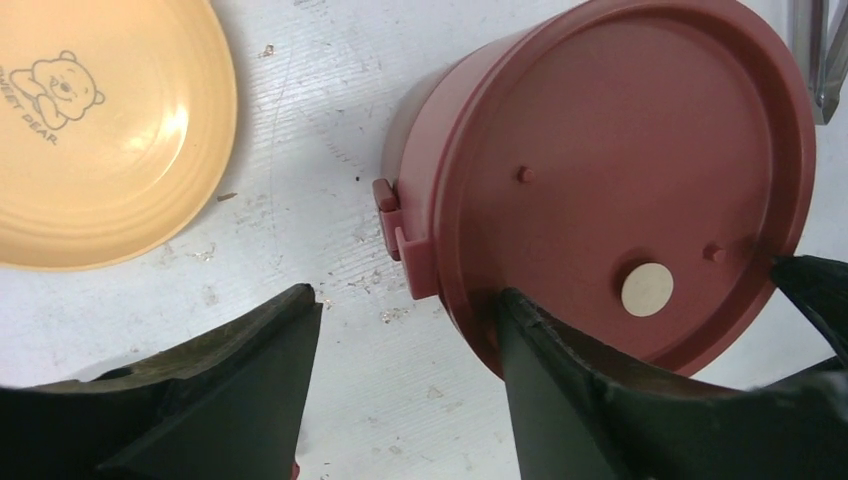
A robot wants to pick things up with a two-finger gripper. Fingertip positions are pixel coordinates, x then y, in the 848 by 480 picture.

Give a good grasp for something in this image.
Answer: [[607, 332], [668, 234]]

